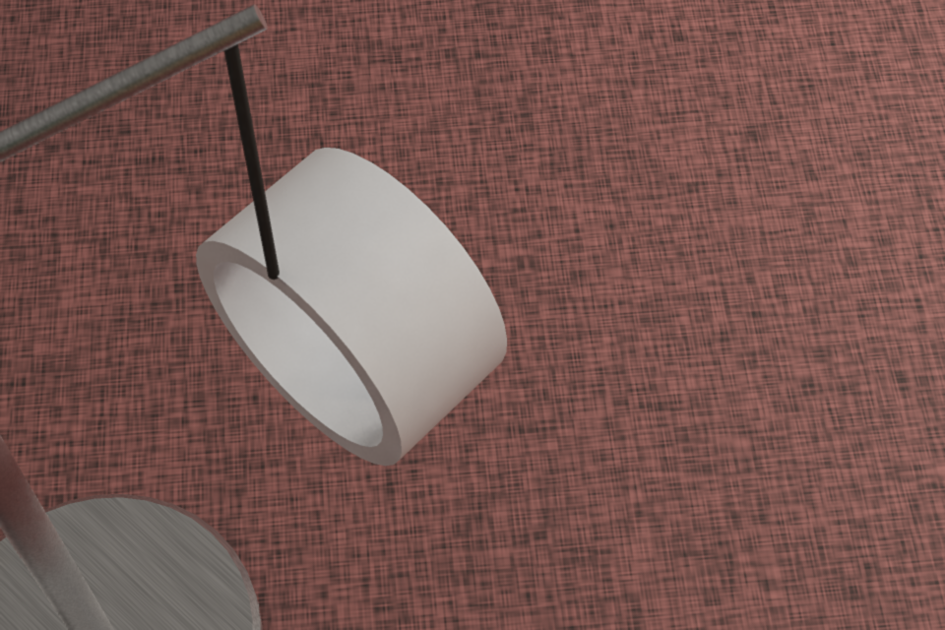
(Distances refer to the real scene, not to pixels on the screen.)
<question>What is the direct line distance between the point at (84, 129) and the point at (9, 58)?</question>
<answer>They're about 64 mm apart.</answer>
<question>What is the direct line distance between the point at (287, 239) and the point at (644, 352)?</question>
<answer>They're about 310 mm apart.</answer>
<question>What is the direct line distance between the point at (78, 604) and the point at (73, 528)?</question>
<answer>They're about 85 mm apart.</answer>
<question>camera to the point at (33, 181) distance pls</question>
<answer>About 774 mm.</answer>
<question>How far into the scene is the point at (84, 129), counting from the camera?</question>
<answer>The point at (84, 129) sits about 790 mm away.</answer>
<question>From the camera, how far is the point at (78, 604)?</question>
<answer>587 mm, roughly.</answer>
<question>Range to the point at (287, 239)?</question>
<answer>It's about 454 mm away.</answer>
<question>What is the depth value of the point at (644, 352)?</question>
<answer>Looks like 730 mm.</answer>
